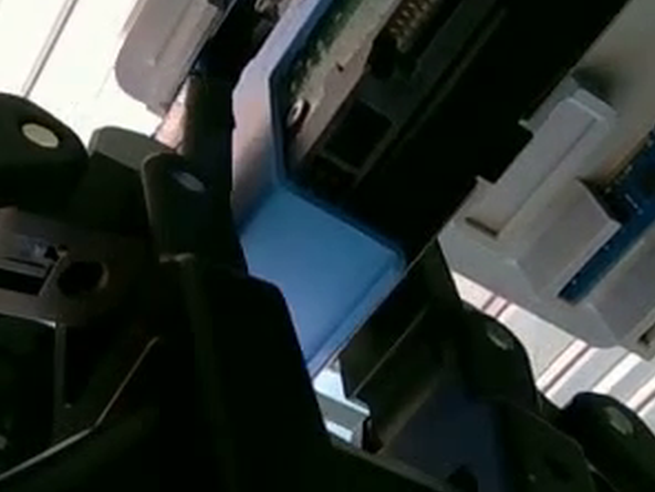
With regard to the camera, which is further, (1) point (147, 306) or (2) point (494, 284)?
(2) point (494, 284)

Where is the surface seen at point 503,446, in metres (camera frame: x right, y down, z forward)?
(0.019, 0.021, 0.096)

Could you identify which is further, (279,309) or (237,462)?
(279,309)

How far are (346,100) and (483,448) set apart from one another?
0.147 ft

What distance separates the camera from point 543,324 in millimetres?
331

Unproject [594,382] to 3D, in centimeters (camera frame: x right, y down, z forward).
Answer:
(10.1, 5.2, 34.7)

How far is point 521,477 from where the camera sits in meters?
0.091

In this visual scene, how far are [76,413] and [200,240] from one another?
0.024 metres

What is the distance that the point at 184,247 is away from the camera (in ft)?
0.323

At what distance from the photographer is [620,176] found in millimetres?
287

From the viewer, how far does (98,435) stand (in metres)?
0.077

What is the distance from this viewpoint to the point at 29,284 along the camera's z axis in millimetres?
100

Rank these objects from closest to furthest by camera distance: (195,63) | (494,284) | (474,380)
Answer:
(474,380) → (195,63) → (494,284)

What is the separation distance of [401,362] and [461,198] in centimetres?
2.5

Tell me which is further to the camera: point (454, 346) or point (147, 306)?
point (454, 346)

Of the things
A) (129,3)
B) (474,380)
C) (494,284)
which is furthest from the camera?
(494,284)

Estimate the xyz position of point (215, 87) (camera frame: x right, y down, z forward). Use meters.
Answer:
(-0.018, -0.025, 0.140)

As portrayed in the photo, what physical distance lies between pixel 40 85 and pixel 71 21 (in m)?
0.023

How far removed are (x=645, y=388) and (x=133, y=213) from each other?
0.290 metres

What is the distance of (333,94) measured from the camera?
0.116 metres

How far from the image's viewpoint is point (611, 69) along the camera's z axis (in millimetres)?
273

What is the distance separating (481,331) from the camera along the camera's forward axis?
0.408 feet

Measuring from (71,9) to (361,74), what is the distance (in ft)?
0.557
